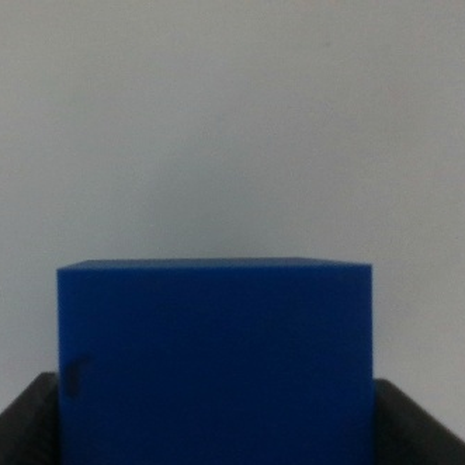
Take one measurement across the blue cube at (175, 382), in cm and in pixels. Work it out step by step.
Physical span ≈ 5.0 cm
Endpoints: (61, 382), (372, 382)
Span in the image = 372 - 61 = 311 px
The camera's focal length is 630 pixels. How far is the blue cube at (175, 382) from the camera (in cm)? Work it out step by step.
Depth = focal length × physical span / span in the image = 630 × 5.0 / 311 = 10.1 cm
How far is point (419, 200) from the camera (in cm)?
17.2
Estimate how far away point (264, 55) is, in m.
0.170
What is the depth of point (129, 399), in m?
0.101
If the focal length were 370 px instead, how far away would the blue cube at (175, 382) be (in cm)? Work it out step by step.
Depth = focal length × physical span / span in the image = 370 × 5.0 / 311 = 5.9 cm
